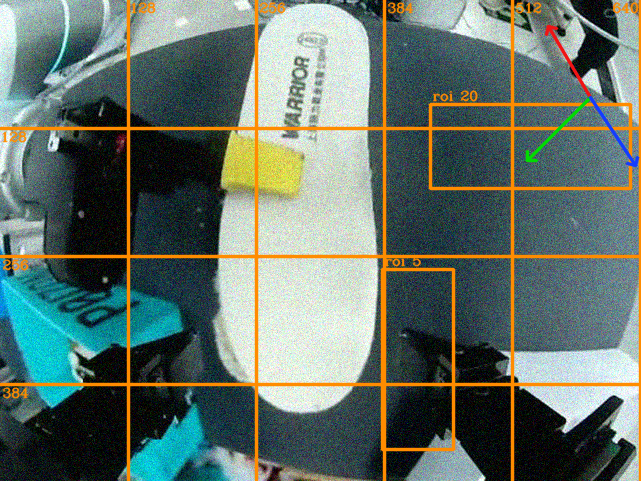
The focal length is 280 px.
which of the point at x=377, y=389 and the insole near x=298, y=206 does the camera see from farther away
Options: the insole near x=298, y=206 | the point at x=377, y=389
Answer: the point at x=377, y=389
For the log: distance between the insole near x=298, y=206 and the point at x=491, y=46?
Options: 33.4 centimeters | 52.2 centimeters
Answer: 33.4 centimeters
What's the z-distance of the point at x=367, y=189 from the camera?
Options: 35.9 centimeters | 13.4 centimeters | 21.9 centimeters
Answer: 13.4 centimeters
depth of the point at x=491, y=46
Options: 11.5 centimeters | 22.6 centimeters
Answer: 22.6 centimeters
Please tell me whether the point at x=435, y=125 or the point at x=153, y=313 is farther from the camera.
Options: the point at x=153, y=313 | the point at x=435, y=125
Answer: the point at x=153, y=313
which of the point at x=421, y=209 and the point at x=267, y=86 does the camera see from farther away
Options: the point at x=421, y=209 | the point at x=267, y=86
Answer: the point at x=421, y=209
